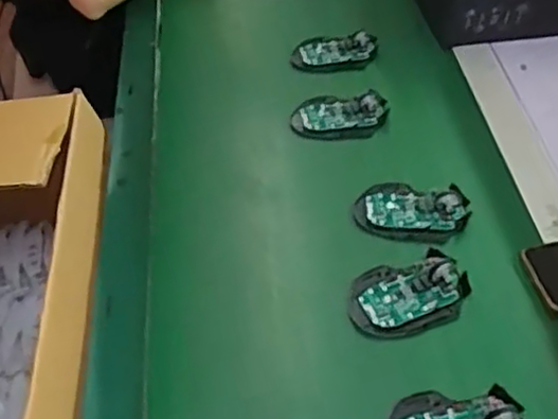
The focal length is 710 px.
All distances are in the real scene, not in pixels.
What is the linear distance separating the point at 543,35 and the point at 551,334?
0.443m

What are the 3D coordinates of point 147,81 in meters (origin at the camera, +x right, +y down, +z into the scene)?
(-0.180, -0.175, 0.935)

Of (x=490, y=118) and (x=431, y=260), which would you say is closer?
(x=431, y=260)

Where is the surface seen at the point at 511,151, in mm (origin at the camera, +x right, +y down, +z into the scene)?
(260, -69, 824)

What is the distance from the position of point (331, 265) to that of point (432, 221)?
0.387 feet

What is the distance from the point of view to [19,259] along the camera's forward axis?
0.930m

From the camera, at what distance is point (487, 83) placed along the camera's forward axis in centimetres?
90.2

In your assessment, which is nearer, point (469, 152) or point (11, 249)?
point (469, 152)

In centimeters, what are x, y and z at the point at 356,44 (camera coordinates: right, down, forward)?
(10.3, -22.3, 93.8)

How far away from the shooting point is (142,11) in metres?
0.987

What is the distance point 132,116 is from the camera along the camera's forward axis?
89.9 cm

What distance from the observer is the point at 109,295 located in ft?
2.443

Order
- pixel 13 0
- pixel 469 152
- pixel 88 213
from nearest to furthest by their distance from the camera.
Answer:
pixel 469 152, pixel 88 213, pixel 13 0

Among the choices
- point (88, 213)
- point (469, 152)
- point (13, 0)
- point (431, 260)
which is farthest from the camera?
point (13, 0)

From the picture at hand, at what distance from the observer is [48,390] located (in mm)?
852

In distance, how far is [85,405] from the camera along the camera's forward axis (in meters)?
0.683

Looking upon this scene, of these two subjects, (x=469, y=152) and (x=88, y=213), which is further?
(x=88, y=213)

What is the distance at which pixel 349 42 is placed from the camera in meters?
0.938

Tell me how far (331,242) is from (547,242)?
213 millimetres

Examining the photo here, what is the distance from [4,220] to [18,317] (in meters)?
0.155

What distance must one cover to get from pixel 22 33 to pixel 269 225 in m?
0.828

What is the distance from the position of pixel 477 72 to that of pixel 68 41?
2.569ft

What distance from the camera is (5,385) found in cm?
87.7
